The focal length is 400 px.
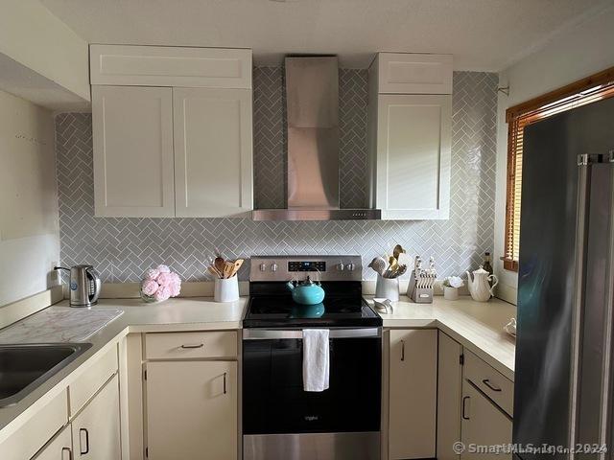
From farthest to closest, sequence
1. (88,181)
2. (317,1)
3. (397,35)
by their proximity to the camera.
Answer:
(88,181) > (397,35) > (317,1)

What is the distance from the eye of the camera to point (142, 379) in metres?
2.02

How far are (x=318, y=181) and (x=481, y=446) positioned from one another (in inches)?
60.9

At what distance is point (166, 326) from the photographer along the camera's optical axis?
2.00m

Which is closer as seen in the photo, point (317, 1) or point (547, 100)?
point (317, 1)

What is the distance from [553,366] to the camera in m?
1.02

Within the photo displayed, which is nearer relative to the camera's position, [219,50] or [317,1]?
[317,1]

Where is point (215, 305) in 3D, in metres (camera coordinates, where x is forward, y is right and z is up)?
(2.34, -0.53, -0.44)

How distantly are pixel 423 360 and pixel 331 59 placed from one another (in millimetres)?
1775

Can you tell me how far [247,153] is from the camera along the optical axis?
2279mm

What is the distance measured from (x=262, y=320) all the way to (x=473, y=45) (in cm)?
186

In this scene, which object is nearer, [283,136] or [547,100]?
[547,100]

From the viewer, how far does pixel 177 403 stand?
2037mm

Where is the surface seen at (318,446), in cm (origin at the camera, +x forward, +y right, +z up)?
(209, 6, -112)

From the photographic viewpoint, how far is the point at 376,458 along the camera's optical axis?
214cm

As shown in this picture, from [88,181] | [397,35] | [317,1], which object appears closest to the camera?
[317,1]

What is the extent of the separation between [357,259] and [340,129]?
2.76ft

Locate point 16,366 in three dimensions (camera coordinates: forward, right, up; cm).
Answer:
(162, -117, -55)

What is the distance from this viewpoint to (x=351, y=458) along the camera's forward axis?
6.95ft

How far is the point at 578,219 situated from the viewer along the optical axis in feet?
2.99

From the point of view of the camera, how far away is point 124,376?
1.97 meters

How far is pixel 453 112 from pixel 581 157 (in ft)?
6.18

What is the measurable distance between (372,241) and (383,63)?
42.9 inches
